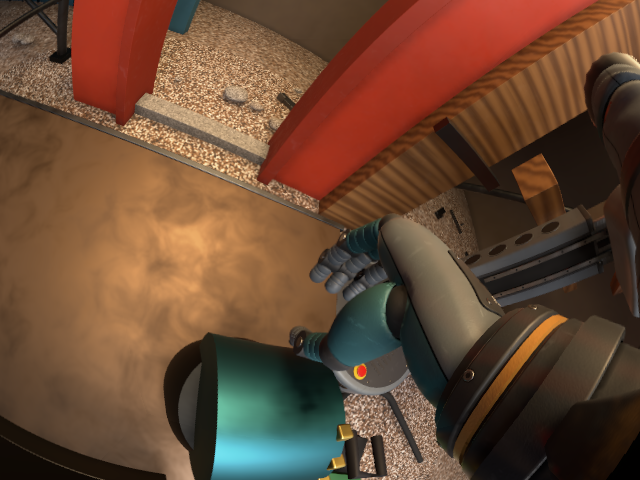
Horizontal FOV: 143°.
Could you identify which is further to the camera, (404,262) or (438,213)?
(438,213)

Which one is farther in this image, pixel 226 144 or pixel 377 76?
pixel 226 144

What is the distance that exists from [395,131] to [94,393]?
91.7 cm

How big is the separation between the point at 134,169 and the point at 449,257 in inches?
15.75

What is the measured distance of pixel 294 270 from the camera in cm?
40.4

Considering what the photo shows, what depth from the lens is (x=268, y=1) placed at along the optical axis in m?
1.293

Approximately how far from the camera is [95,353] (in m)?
0.196

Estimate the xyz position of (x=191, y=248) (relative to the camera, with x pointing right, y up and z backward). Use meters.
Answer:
(-0.175, -0.012, -0.319)

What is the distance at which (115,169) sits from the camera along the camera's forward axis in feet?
0.919

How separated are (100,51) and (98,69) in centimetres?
7.5

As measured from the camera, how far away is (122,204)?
275 millimetres

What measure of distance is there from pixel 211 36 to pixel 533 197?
1752 millimetres

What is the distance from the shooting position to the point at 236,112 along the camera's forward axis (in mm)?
1011

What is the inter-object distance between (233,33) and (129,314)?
1796 millimetres

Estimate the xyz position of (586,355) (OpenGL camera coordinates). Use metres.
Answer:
(0.057, -0.025, -0.029)

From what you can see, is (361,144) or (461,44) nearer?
(461,44)

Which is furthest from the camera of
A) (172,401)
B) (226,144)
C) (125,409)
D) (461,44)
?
(226,144)

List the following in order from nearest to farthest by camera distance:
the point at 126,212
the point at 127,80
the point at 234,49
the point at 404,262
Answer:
the point at 404,262 → the point at 126,212 → the point at 127,80 → the point at 234,49

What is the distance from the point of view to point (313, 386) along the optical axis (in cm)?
15.8

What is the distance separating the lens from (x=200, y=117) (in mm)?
831

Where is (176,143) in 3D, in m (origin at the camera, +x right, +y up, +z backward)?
(-0.525, 0.353, -0.791)

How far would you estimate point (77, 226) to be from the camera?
8.92 inches

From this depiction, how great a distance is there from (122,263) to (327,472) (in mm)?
314
